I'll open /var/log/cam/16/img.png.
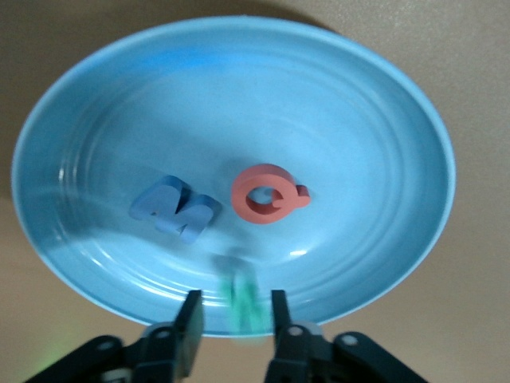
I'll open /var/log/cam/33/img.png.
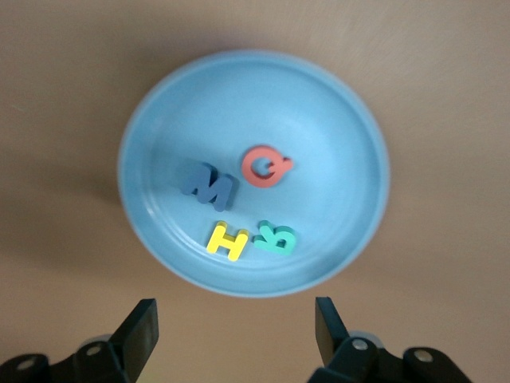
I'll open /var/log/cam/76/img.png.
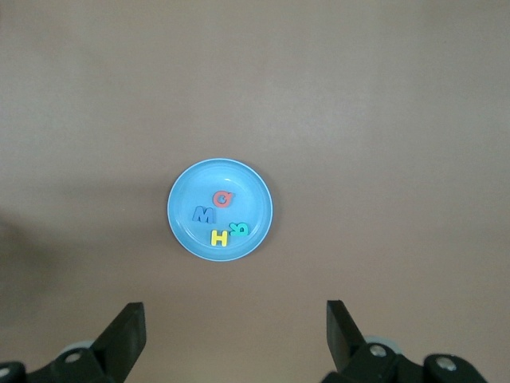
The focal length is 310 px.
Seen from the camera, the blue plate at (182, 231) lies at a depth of 591mm.
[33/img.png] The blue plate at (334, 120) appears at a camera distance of 216mm.
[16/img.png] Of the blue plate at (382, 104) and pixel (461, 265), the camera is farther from pixel (461, 265).
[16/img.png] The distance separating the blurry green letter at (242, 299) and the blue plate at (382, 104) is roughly 139mm.
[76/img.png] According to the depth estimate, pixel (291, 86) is 568mm from the camera.
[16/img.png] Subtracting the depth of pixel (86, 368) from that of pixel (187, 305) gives 45mm.
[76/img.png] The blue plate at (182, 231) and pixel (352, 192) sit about 338mm from each other.
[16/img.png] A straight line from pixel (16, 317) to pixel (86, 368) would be 184mm long.
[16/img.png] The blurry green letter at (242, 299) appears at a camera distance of 193mm.
